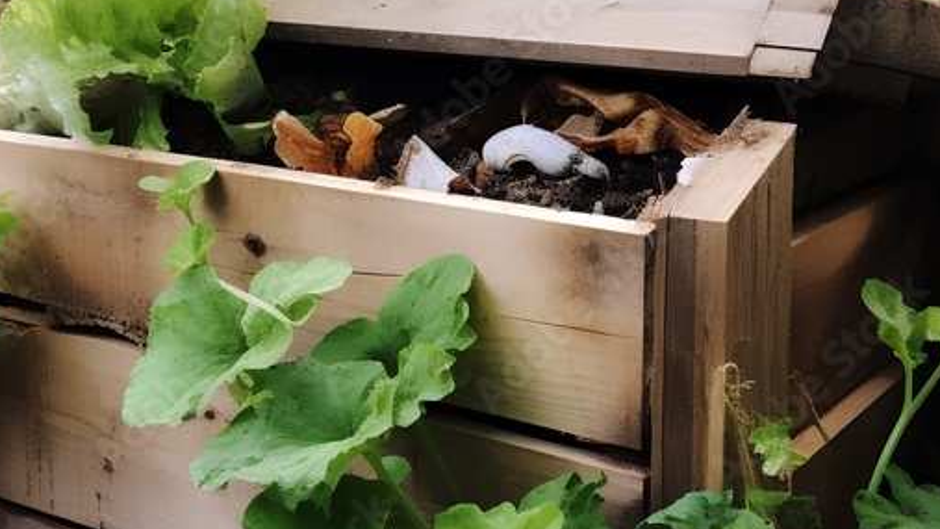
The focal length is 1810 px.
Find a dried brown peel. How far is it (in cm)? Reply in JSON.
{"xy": [618, 112], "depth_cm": 122.6}
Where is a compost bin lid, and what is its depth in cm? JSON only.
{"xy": [622, 10], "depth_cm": 118.6}
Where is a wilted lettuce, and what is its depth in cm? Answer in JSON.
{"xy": [132, 30], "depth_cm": 129.2}
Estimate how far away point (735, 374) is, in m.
1.065
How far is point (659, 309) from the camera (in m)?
1.060
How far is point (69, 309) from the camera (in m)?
1.333
